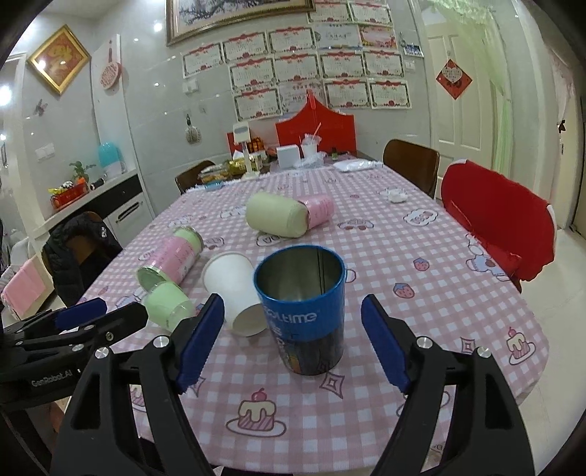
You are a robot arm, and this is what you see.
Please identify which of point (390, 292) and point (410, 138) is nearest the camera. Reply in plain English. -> I'd say point (390, 292).
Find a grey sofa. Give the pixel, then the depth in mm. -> I don't see any grey sofa in this image.
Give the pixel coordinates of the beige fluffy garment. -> I can't tell, because I don't see any beige fluffy garment.
